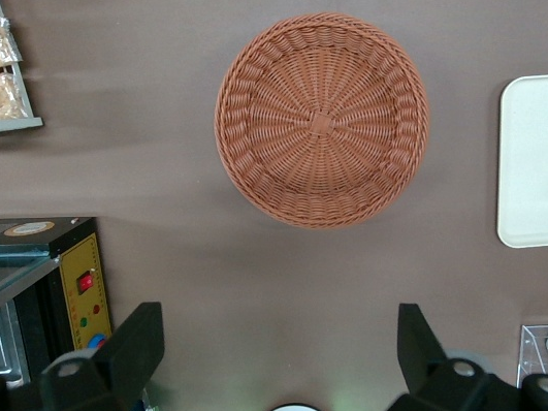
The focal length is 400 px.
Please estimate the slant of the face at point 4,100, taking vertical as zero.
about 73 deg
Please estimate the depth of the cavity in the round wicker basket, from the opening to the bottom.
about 48 mm
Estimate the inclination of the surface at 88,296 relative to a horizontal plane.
about 89 deg
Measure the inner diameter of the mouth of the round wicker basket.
about 275 mm
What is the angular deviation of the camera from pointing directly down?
about 17 deg
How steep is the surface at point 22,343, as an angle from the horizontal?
about 11 deg
